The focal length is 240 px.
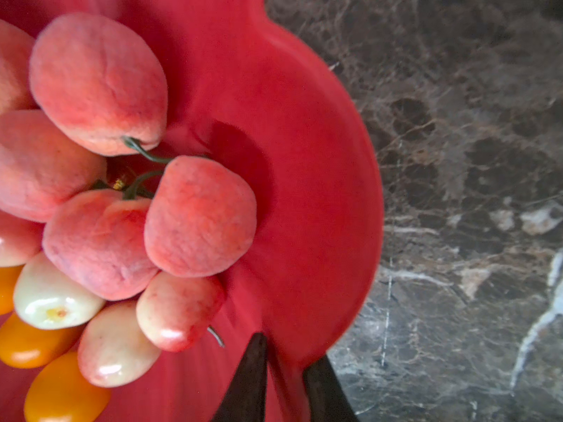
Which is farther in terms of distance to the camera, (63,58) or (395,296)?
(395,296)

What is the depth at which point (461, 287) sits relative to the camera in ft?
0.37

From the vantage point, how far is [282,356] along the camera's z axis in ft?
0.27

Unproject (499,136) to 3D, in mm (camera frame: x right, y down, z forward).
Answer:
(91, -29, 97)

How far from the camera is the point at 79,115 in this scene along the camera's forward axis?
3.10 inches

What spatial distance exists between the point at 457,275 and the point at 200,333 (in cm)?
12.0

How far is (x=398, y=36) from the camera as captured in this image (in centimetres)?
9.4

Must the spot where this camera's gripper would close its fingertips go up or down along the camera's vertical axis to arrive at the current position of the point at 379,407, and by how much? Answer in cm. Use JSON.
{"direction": "down", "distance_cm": 5.4}

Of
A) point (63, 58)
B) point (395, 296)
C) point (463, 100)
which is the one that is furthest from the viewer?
point (395, 296)

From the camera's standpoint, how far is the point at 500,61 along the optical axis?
0.300ft

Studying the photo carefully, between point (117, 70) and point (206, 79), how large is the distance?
31 mm

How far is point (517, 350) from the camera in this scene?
0.382 ft

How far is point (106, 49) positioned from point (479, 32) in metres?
0.14

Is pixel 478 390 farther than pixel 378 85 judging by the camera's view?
Yes

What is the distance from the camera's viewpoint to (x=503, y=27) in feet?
0.29

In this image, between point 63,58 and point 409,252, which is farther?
point 409,252

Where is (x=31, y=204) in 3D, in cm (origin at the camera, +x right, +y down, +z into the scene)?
(-9.4, -0.2, 9.0)

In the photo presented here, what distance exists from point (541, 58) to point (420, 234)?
0.08 meters

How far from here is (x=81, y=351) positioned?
106mm

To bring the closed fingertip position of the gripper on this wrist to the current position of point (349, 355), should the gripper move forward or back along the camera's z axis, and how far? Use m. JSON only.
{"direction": "forward", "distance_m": 0.033}

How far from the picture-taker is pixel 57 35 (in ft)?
0.24

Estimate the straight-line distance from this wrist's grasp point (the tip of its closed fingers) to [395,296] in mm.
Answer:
61

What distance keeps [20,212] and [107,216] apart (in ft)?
0.12

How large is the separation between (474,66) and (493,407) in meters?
0.16

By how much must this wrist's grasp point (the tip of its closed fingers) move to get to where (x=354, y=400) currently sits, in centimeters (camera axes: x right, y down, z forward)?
(4.0, 5.1, 4.0)

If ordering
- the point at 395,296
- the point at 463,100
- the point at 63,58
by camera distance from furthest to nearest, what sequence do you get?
the point at 395,296, the point at 463,100, the point at 63,58

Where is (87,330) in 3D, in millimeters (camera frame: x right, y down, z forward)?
(-88, 50, 108)
